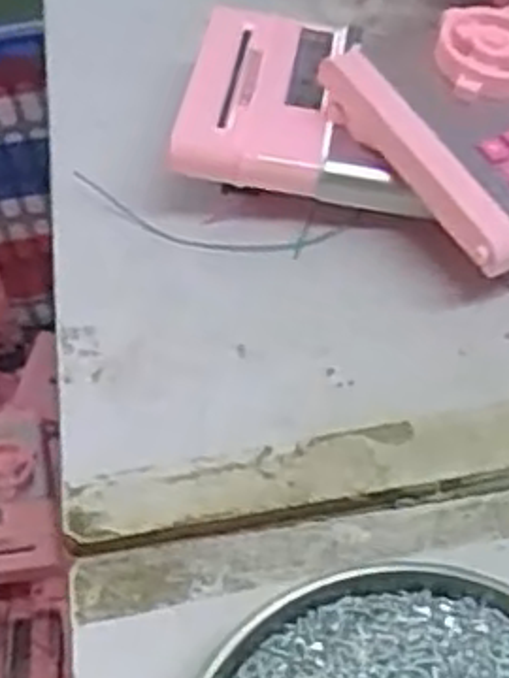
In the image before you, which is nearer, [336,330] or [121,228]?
[336,330]

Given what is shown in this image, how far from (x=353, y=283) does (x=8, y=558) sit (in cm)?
56.0

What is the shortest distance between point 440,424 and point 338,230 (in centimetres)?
12.3

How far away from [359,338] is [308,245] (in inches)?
2.60

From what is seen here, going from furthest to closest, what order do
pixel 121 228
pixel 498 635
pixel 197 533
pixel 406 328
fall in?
pixel 121 228 → pixel 406 328 → pixel 197 533 → pixel 498 635

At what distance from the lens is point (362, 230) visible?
1.636ft

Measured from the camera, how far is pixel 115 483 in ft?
1.344

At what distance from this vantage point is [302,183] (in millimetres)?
490

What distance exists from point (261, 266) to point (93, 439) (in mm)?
118

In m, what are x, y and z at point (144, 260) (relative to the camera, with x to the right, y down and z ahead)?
(-0.050, -0.035, 0.501)

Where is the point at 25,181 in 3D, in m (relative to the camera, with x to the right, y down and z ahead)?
(-0.263, -0.181, 1.285)

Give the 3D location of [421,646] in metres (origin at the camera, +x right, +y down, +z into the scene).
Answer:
(0.052, 0.097, 0.337)

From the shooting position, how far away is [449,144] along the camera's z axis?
0.466m

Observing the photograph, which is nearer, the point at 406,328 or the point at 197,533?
the point at 197,533

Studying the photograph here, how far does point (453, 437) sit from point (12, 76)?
0.883 meters

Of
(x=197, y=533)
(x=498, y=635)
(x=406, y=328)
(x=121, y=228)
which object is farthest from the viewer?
(x=121, y=228)

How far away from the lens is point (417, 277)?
0.478m

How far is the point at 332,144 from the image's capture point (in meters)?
0.492

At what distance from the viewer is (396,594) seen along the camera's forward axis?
356mm

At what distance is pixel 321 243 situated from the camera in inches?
19.66

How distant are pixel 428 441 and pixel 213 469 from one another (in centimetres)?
8.2

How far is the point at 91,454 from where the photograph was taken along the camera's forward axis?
0.420 meters
